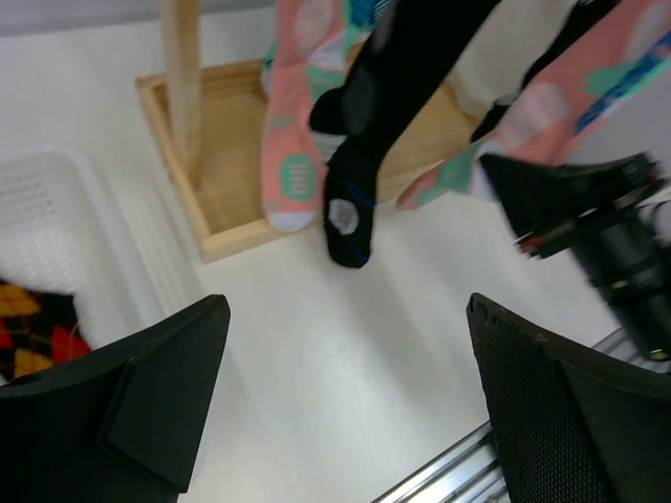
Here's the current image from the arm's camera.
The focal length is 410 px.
* **the spot at (132, 423) depth (inches):** 3.4
* **measured depth of the spot at (147, 56) (inches):** 22.3
* **viewer distance to the spot at (607, 132) (inches):** 25.7
* **the spot at (511, 222) vs the spot at (417, 297) nearer:** spot at (511, 222)
* **depth to the spot at (5, 136) (inches):** 18.7
